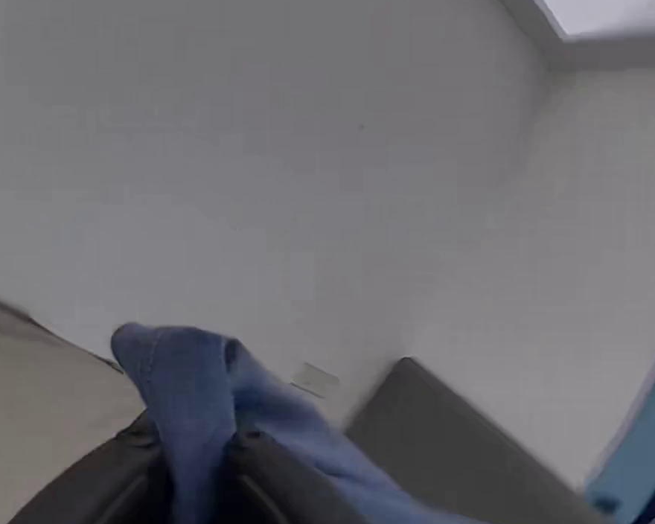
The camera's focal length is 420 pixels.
<question>Can you see whether the surface at (179, 112) or the surface at (269, 290) is farther from the camera?
Options: the surface at (269, 290) | the surface at (179, 112)</question>
<answer>the surface at (269, 290)</answer>
<question>I'm trying to figure out if the surface at (212, 65) or the surface at (365, 93) is closer to the camera. Which?
Options: the surface at (212, 65) | the surface at (365, 93)</question>
<answer>the surface at (212, 65)</answer>
<question>How far does the surface at (508, 216) lie from the point of view of this shot?
Options: 1.57 metres | 2.85 metres | 0.86 metres</question>
<answer>1.57 metres</answer>
<question>For this image, determine the depth of the surface at (467, 159).
Options: 1.46 metres | 0.93 metres</question>
<answer>1.46 metres</answer>
<question>Distance of the surface at (108, 66) from the lens?
Options: 1.59 metres | 0.93 metres</question>
<answer>0.93 metres</answer>
<question>I want to know how far the surface at (269, 290) is from the surface at (212, 65).
Options: 0.68 metres | 0.10 metres | 0.19 metres | 0.36 metres</question>
<answer>0.68 metres</answer>
